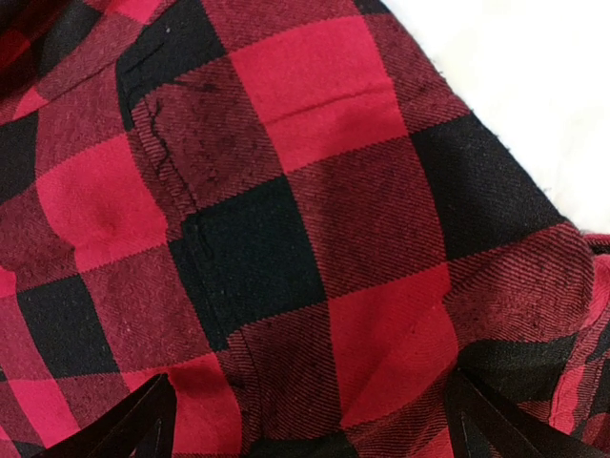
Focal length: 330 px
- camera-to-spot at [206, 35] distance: 7.7 centimetres
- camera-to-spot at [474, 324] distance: 8.8 centimetres
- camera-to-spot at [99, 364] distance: 9.5 centimetres
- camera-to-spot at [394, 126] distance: 8.6 centimetres
